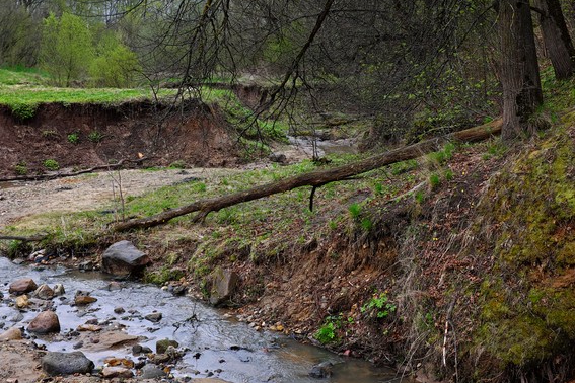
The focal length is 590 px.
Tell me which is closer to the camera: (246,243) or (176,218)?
(246,243)

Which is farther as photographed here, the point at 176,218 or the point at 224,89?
the point at 176,218

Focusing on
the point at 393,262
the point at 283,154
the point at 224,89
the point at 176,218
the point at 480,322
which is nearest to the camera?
the point at 480,322

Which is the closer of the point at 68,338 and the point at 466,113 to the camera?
the point at 68,338

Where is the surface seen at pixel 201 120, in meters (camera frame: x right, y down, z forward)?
(-1.06, -0.88, 7.25)

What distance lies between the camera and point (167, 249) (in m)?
10.2

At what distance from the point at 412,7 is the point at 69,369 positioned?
7594mm

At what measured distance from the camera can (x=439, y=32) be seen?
8.81 metres

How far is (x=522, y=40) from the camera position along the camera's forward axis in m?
7.29

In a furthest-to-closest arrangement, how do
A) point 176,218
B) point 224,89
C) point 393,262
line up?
point 176,218, point 224,89, point 393,262

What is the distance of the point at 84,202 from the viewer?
573 inches

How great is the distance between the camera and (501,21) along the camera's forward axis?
734 cm

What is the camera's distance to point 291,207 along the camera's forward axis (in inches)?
401

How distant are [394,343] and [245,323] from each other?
225 cm

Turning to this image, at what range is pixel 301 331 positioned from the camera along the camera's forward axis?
7326mm

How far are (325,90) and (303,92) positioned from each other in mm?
4033

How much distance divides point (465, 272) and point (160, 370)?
3.43 meters

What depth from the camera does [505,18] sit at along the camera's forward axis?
7.27 metres

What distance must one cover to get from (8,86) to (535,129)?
2934cm

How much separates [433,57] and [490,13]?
10.9 ft

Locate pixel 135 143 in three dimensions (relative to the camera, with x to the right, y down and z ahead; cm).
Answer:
(-602, -192, 2339)

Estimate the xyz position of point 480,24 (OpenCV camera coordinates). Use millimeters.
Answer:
(3359, -2909, 10014)

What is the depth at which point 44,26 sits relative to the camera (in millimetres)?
42470
